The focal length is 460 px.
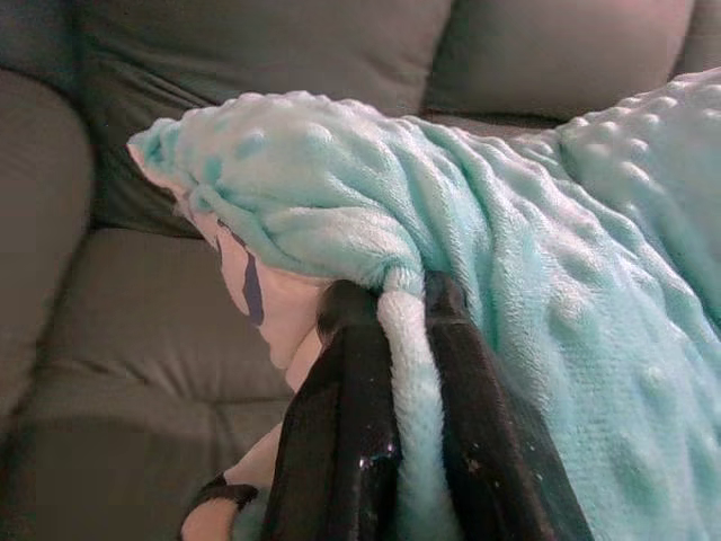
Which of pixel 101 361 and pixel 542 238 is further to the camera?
pixel 101 361

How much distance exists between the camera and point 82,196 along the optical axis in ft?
1.797

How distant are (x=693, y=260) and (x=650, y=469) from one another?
0.281 ft

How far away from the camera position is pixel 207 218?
5.31 inches

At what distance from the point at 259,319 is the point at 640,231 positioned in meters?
0.121

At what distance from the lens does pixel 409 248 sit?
0.099 m

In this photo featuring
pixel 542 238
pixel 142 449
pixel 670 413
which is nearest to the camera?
pixel 670 413

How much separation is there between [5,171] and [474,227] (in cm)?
51.8

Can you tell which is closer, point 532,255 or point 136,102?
point 532,255

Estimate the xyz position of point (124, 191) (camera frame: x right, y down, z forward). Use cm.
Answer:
(-32.5, -10.9, 61.4)

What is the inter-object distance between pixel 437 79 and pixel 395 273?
77.7 centimetres

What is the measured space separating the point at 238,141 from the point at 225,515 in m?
0.098

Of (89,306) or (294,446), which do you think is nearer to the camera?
(294,446)

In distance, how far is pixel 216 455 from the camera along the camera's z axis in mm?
409

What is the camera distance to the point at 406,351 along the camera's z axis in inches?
2.64

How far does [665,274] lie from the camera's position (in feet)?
0.425

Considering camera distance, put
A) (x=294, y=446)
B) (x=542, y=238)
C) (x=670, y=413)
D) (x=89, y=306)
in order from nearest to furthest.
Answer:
(x=294, y=446) → (x=670, y=413) → (x=542, y=238) → (x=89, y=306)

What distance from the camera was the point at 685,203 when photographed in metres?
0.150

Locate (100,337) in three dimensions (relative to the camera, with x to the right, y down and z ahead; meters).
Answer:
(-0.273, 0.069, 0.470)

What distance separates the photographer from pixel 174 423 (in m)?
0.417

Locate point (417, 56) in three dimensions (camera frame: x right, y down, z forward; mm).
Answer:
(81, -327, 691)

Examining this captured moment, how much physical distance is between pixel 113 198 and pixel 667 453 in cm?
67.7

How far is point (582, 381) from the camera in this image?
0.297 feet
